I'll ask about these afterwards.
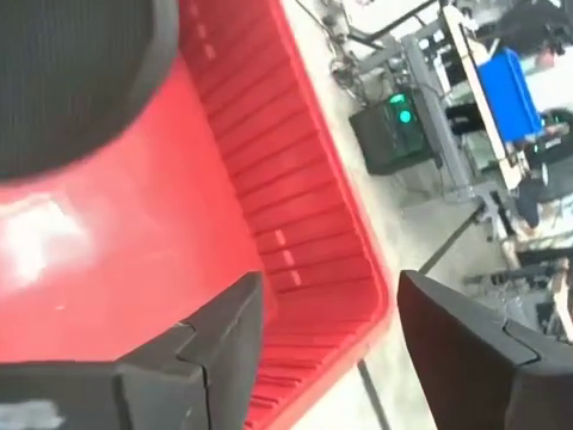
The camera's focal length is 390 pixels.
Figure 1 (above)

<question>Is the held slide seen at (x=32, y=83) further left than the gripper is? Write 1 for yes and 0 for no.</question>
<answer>1</answer>
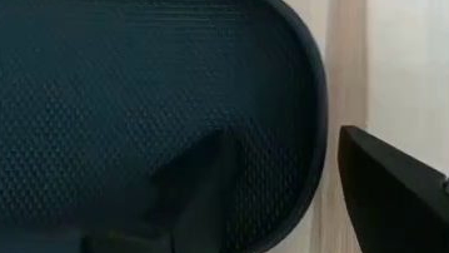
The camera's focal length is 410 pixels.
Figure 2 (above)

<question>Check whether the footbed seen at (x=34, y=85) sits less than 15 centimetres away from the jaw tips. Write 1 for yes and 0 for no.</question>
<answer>1</answer>
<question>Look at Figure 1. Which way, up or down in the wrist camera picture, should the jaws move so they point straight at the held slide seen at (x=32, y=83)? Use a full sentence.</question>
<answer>To point straight at the held slide seen at (x=32, y=83), the robot's hand shifts in its camera picture up.</answer>
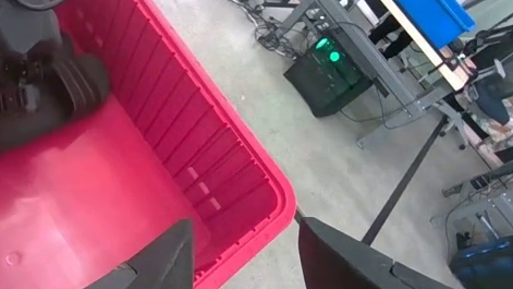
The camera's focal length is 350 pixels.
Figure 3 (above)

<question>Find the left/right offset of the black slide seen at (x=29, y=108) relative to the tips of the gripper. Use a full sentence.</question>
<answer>Relative to the jaws, the side-to-side position of the black slide seen at (x=29, y=108) is 24.5 centimetres to the left.</answer>
